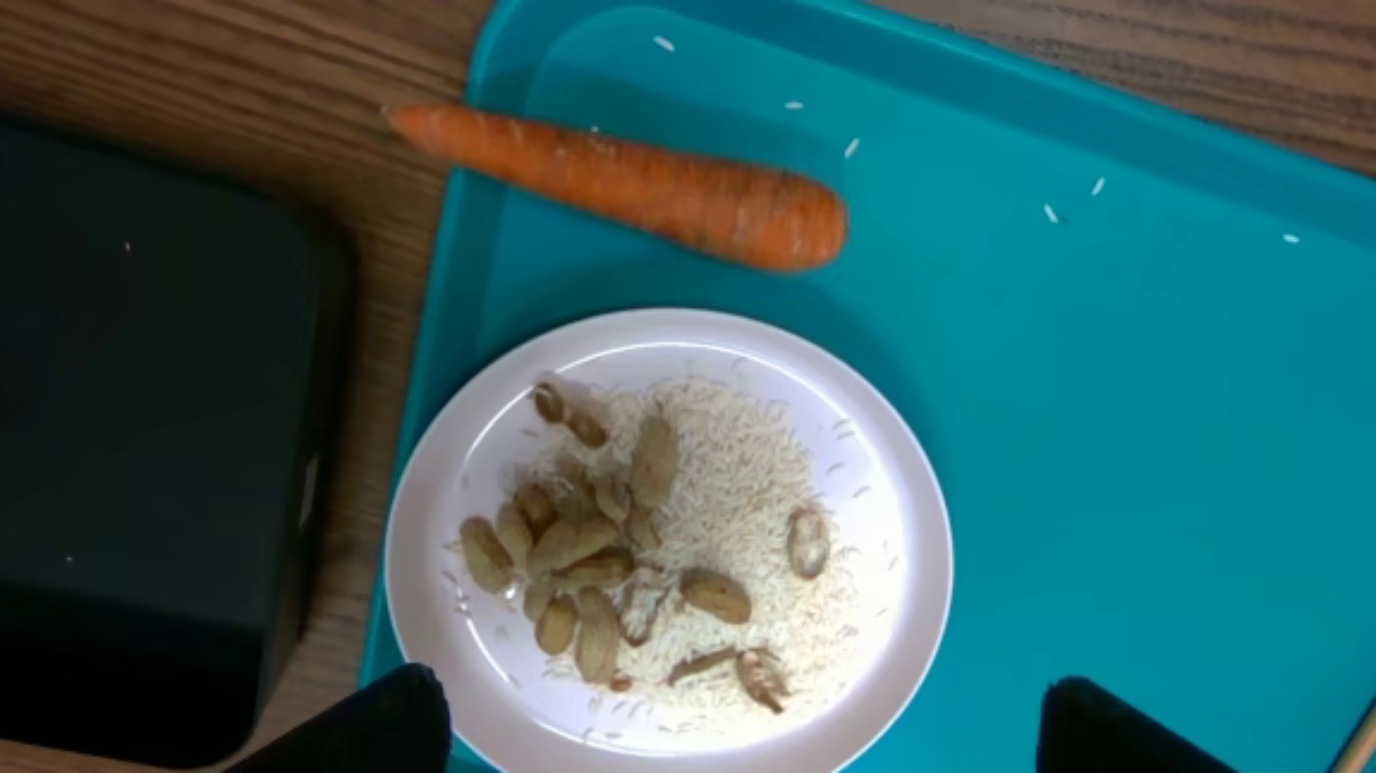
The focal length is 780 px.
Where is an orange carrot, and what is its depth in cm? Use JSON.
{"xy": [752, 214], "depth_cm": 21.8}
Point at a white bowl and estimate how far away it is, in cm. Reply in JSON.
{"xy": [613, 764], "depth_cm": 28.8}
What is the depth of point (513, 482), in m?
0.256
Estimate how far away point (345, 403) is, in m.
0.255
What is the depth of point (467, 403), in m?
0.241
